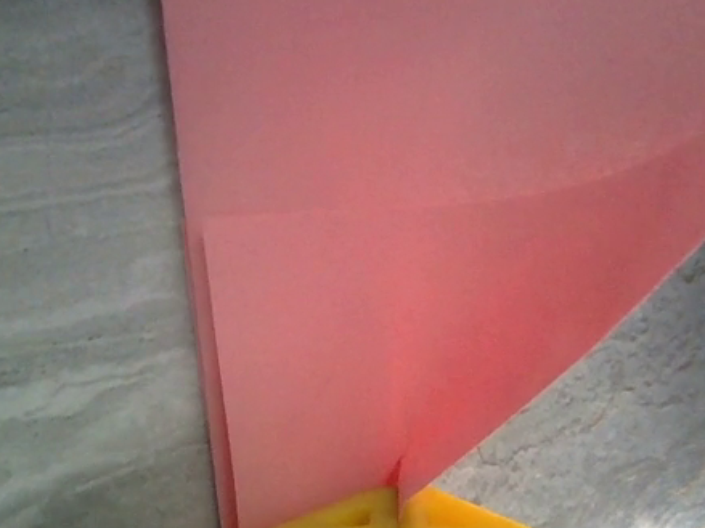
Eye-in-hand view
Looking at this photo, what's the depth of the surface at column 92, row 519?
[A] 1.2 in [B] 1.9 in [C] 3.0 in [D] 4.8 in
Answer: [C]
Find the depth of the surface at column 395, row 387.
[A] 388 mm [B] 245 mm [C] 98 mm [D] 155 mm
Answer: [C]
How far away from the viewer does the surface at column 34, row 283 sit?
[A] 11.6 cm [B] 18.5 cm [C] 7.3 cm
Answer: [C]
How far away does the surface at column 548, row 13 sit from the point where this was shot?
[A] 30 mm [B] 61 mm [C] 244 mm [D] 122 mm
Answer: [D]
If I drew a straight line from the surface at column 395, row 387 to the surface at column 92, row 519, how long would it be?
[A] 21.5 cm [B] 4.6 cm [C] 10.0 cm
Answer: [B]
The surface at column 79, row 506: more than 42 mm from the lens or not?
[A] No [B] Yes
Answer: [B]
